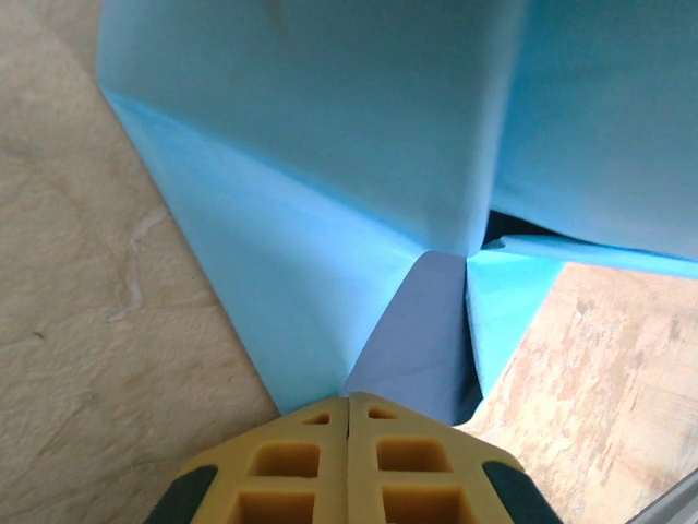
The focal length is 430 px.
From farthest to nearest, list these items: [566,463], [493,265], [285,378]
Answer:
1. [566,463]
2. [493,265]
3. [285,378]

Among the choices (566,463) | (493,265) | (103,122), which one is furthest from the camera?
(566,463)

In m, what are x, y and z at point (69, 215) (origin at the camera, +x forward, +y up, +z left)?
(0.060, 0.006, 0.039)

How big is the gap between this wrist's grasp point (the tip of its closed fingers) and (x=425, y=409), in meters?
0.032

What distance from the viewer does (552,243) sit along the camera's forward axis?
110mm

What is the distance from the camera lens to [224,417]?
0.265ft

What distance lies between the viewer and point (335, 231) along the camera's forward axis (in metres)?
0.088

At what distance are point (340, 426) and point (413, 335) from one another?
3.9 cm

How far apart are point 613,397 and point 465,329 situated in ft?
0.470

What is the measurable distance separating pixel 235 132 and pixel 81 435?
5.5 cm

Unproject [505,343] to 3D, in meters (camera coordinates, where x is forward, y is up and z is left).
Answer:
(0.131, -0.026, -0.050)

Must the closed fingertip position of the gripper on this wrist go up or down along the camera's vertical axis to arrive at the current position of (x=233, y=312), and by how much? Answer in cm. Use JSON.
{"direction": "up", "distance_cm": 2.4}

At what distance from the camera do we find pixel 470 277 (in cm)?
11.7

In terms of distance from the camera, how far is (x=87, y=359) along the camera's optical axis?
0.212 feet

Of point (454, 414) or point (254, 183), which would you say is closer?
point (254, 183)

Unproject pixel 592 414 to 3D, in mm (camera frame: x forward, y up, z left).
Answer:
(197, -72, -116)

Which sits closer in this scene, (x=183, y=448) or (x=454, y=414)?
(x=183, y=448)

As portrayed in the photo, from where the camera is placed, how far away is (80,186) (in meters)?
0.061

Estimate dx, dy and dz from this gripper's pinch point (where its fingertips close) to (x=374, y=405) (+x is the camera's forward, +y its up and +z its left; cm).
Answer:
(-0.9, 0.5, -0.5)

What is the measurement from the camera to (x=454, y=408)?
0.408 feet

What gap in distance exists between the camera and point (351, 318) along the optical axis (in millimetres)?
95

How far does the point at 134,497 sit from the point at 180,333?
0.096 feet

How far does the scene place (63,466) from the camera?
2.56 inches

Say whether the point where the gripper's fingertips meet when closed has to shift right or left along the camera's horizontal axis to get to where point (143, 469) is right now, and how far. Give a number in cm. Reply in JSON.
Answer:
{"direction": "left", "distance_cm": 3.6}

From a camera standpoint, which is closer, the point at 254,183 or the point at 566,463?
the point at 254,183
